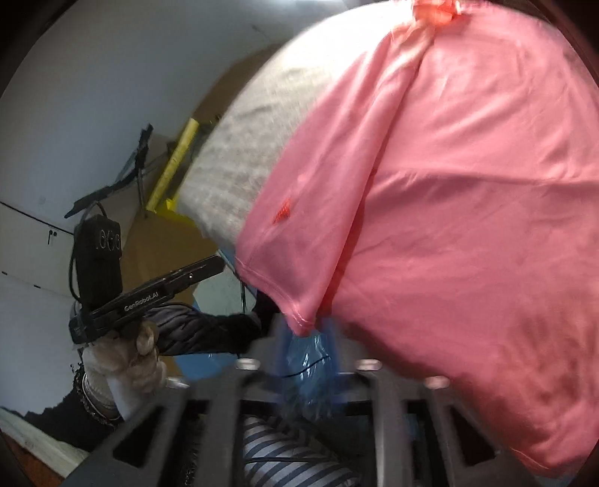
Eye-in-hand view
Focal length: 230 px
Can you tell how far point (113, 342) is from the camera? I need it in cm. 16.4 centimeters.
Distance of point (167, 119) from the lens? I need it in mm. 1598 millimeters.
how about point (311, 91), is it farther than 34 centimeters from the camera No.
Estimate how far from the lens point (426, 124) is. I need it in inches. 5.2 inches.
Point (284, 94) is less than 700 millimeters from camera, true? Yes.
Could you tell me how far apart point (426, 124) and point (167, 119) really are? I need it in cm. 233.5 centimeters.
